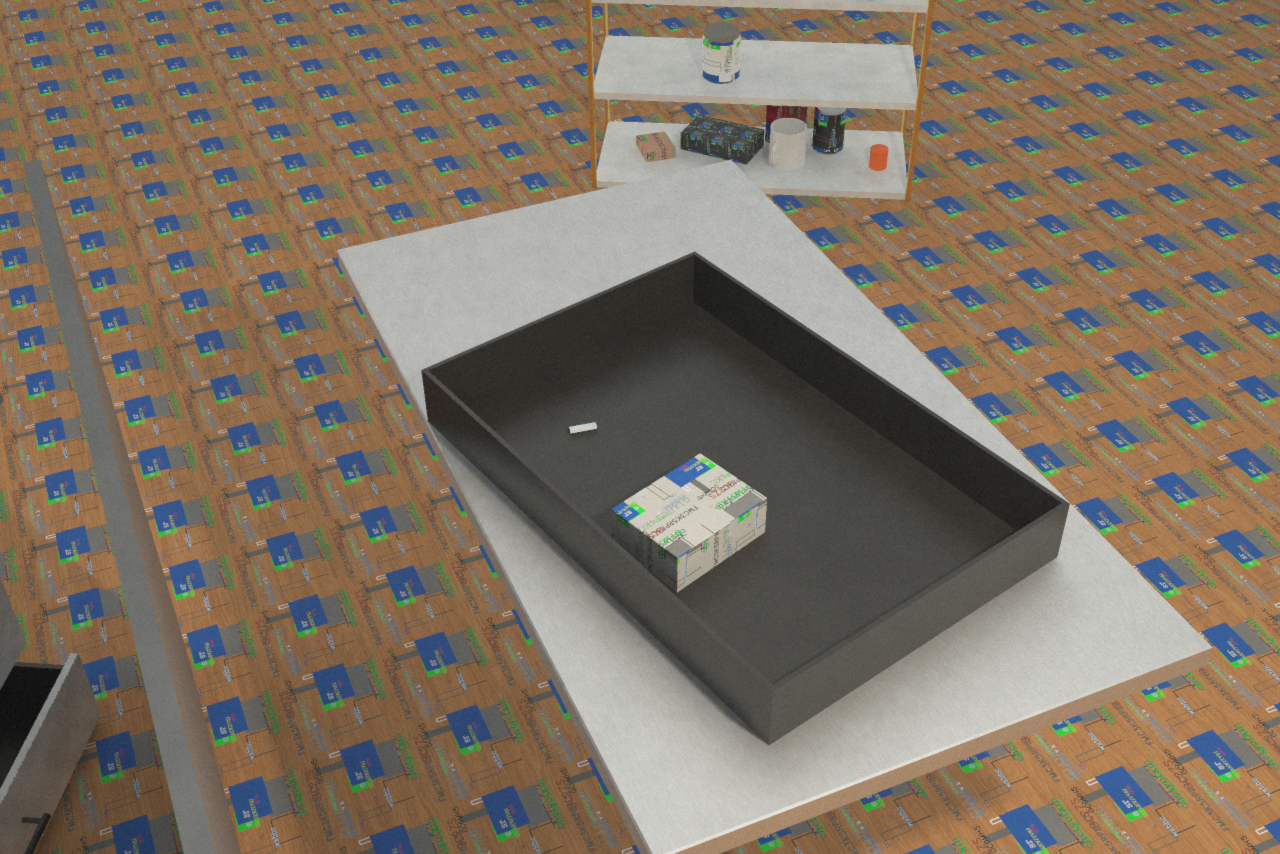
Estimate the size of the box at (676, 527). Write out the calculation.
Actual size ≈ 14.1 cm
Edge pixels: (633, 557), (743, 482)
Size in the image = sqrt((743 - 633)^2 + (557 - 482)^2) = 133 px
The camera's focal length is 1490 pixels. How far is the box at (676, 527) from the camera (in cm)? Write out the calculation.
Distance = focal length * actual size / size in the image = 1490 * 14.1 / 133 = 158.0 cm
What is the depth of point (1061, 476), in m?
2.664
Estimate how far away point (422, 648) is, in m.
2.358
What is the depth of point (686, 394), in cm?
176.2
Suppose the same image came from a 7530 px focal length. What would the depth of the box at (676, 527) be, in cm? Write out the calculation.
Distance = focal length * actual size / size in the image = 7530 * 14.1 / 133 = 798.3 cm
